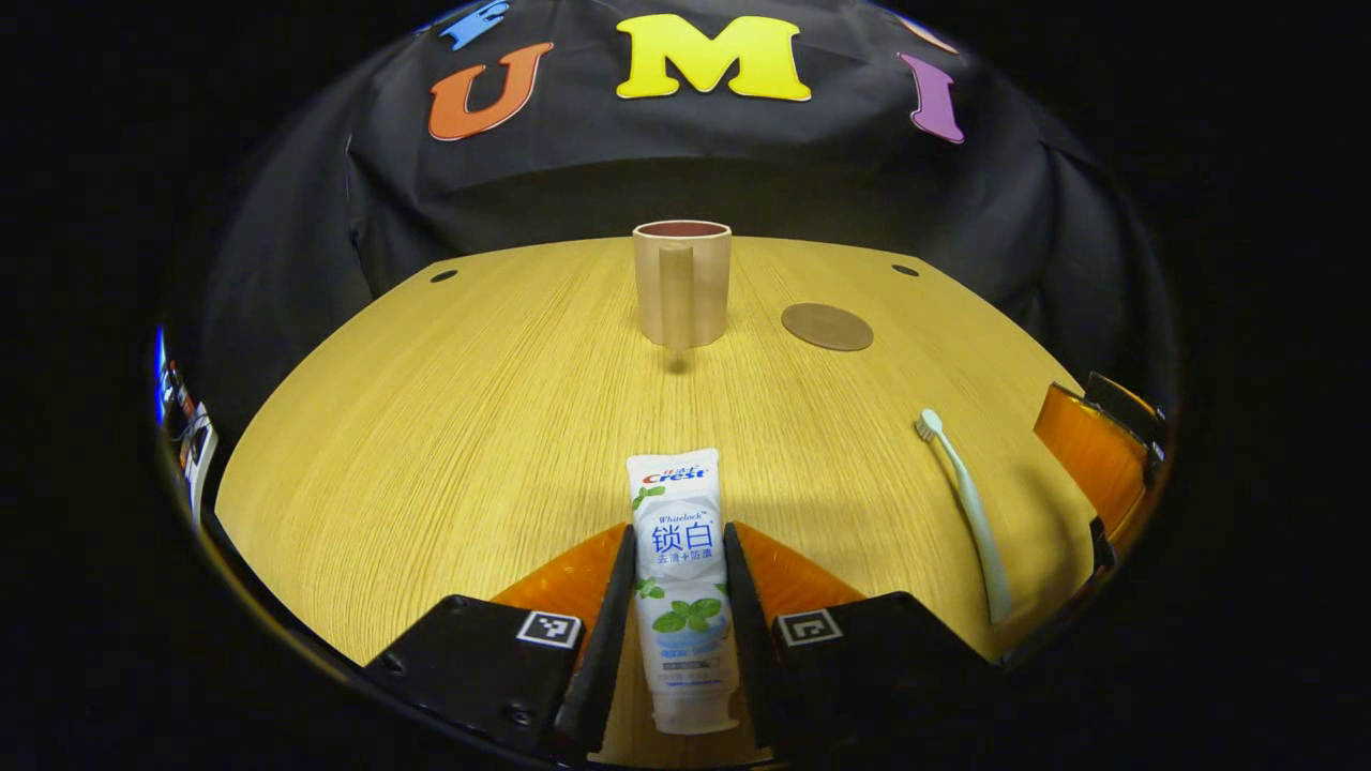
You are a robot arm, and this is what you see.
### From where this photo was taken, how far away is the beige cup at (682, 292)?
20 cm

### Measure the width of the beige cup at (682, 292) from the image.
6 cm

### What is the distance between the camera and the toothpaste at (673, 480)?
14 cm

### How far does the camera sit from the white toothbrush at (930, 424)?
17 cm

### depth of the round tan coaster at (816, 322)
29 cm

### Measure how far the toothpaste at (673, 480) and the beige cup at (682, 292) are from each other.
13 cm

